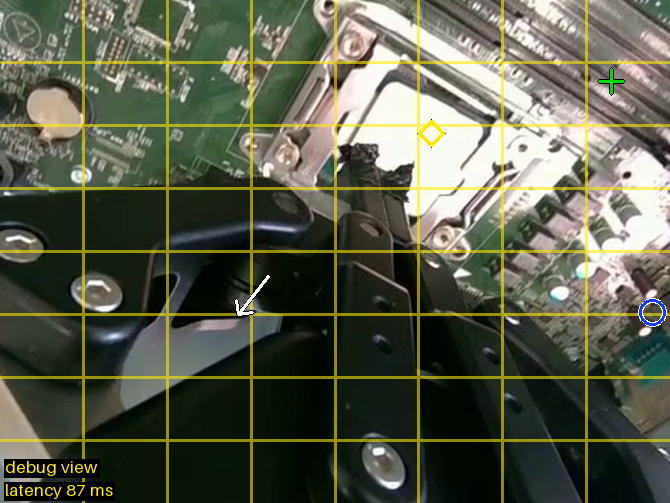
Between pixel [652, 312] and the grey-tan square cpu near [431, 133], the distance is 136 mm.
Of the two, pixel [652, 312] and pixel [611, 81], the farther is pixel [652, 312].
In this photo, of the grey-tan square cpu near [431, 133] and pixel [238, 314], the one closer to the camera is pixel [238, 314].
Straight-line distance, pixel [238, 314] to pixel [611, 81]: 148 mm.
